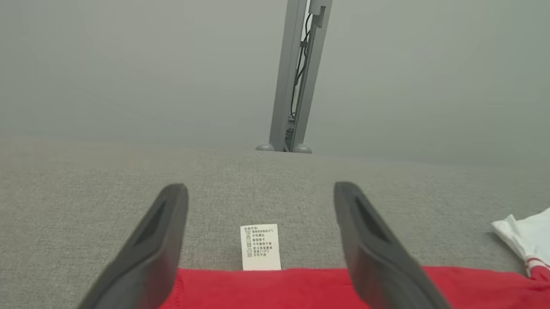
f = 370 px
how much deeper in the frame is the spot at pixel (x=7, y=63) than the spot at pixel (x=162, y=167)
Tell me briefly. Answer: Just about 10.3 inches.
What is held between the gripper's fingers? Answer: Nothing, it's open
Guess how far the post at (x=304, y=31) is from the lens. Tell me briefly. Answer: It's 25.4 inches away.
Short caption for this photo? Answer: Red fabric with a white label on a grey surface
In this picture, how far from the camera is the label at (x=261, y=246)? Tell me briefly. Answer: About 9.4 inches.
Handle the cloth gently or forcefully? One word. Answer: Gently
